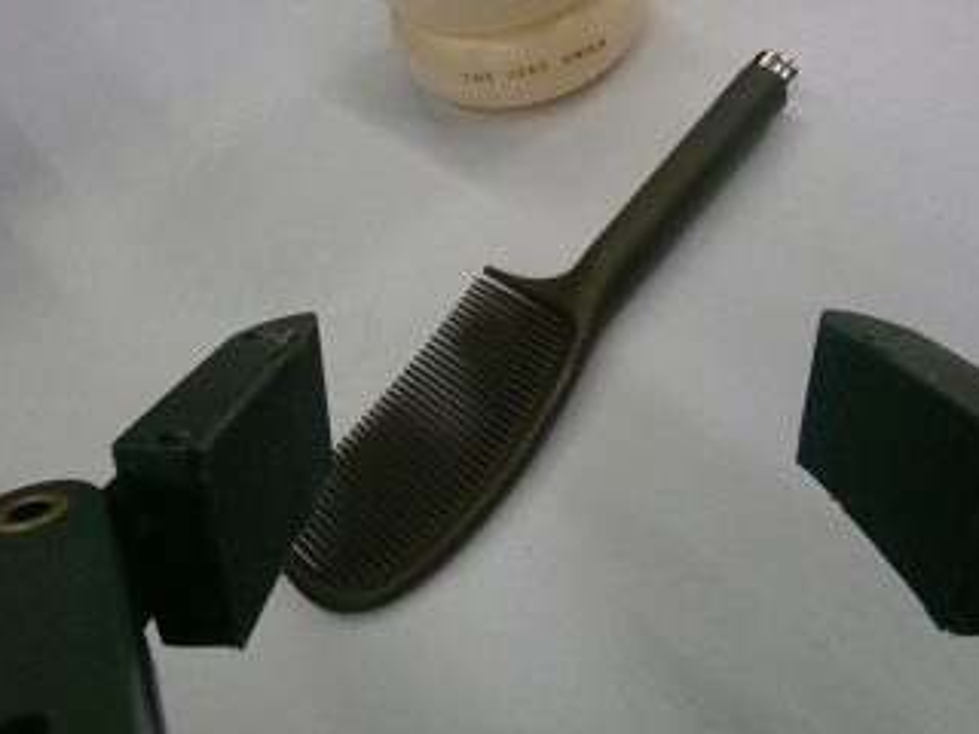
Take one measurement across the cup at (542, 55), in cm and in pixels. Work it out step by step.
Real size ~ 8.0 cm
Endpoints: (405, 55), (619, 55)
Size in the image = 619 - 405 = 214 px
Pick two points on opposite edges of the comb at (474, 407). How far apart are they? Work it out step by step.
Real size ~ 22.5 cm
Endpoints: (312, 602), (770, 51)
Size in the image = sqrt((770 - 312)**2 + (602 - 51)**2) = 716 px
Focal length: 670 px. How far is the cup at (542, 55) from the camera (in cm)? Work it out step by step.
Distance = focal length * real size / size in the image = 670 * 8.0 / 214 = 25.0 cm
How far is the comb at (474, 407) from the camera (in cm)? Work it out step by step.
Distance = focal length * real size / size in the image = 670 * 22.5 / 716 = 21.1 cm
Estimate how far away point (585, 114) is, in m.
0.249
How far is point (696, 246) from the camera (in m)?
0.207
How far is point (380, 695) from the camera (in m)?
0.158
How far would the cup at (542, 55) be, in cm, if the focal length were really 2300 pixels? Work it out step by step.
Distance = focal length * real size / size in the image = 2300 * 8.0 / 214 = 86.0 cm
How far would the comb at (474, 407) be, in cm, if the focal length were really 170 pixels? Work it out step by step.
Distance = focal length * real size / size in the image = 170 * 22.5 / 716 = 5.3 cm
